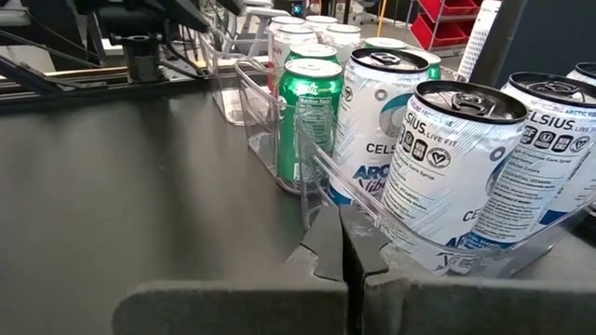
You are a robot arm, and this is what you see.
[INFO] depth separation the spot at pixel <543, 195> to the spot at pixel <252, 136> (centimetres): 20.3
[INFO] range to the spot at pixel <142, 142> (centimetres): 40.9
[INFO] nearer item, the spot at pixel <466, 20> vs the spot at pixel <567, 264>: spot at pixel <567, 264>
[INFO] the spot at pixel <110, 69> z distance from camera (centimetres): 53.2
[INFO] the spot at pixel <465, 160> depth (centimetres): 14.8
